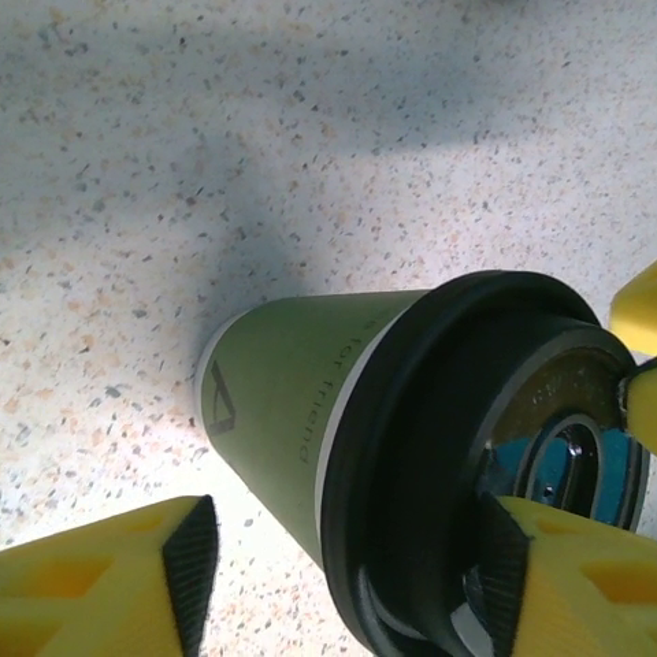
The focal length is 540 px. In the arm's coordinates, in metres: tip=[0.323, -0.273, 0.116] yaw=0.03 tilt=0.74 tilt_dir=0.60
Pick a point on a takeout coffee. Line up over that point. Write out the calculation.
Takeout coffee: pixel (292, 409)
Spot straight below the gripper: (345, 523)
Gap right in the picture ≈ 0.004 m
Gap up in the picture ≈ 0.015 m
Picture right, in the arm's axes = (cos(yaw), sin(yaw)) = (cos(0.03), sin(0.03)) = (1.000, 0.030)
Picture up, in the arm's axes = (-sin(yaw), cos(yaw)) = (-0.030, 1.000)
Move = gap right · picture right + gap up · picture up = 0.004 · (1.000, 0.030) + 0.015 · (-0.030, 1.000) = (0.004, 0.015) m
Goal = tip + move = (0.323, -0.273) + (0.004, 0.015) = (0.327, -0.258) m
Distance to move = √(0.004² + 0.015²) = 0.016 m
Lined up before moving (within 0.02 m)? 0.016 < 0.02, so yes
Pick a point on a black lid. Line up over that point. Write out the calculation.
Black lid: pixel (420, 452)
Spot straight below the gripper: (345, 523)
Gap right in the picture ≈ 0.009 m
Gap up in the picture ≈ 0.014 m
Picture right, in the arm's axes = (cos(yaw), sin(yaw)) = (cos(0.03), sin(0.03)) = (1.000, 0.030)
Picture up, in the arm's axes = (-sin(yaw), cos(yaw)) = (-0.030, 1.000)
Move = gap right · picture right + gap up · picture up = 0.009 · (1.000, 0.030) + 0.014 · (-0.030, 1.000) = (0.009, 0.014) m
Goal = tip + move = (0.323, -0.273) + (0.009, 0.014) = (0.332, -0.259) m
Distance to move = √(0.009² + 0.014²) = 0.017 m
Lined up before moving (within 0.02 m)? 0.017 < 0.02, so yes
